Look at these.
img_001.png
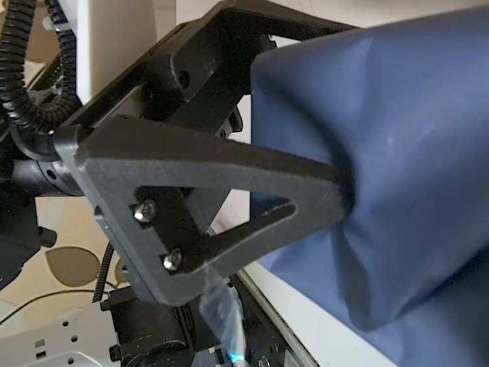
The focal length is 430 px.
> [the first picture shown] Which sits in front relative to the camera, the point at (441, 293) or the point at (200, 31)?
The point at (441, 293) is the nearer one.
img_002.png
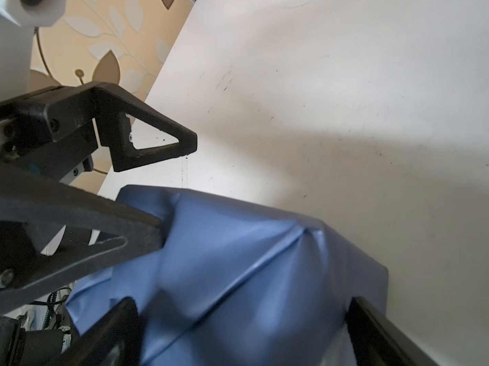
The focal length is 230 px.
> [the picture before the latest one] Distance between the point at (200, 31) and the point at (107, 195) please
That's roughly 0.088 metres.
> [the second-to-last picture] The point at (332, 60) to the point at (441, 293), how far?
Estimated: 0.060 metres.
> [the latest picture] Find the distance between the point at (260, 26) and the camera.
Estimated at 0.365 metres.
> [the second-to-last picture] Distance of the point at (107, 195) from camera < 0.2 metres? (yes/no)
Yes
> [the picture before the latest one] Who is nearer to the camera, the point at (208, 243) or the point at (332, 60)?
The point at (332, 60) is closest.
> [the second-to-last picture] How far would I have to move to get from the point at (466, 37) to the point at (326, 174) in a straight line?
Around 0.050 metres, point to point.
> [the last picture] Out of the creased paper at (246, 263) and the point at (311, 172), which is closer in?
Closer: the creased paper at (246, 263)
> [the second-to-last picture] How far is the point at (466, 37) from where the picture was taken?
It's 0.083 metres away.
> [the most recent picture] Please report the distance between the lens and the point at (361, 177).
Maybe 0.190 metres.
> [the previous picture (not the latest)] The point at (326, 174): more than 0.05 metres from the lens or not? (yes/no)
Yes
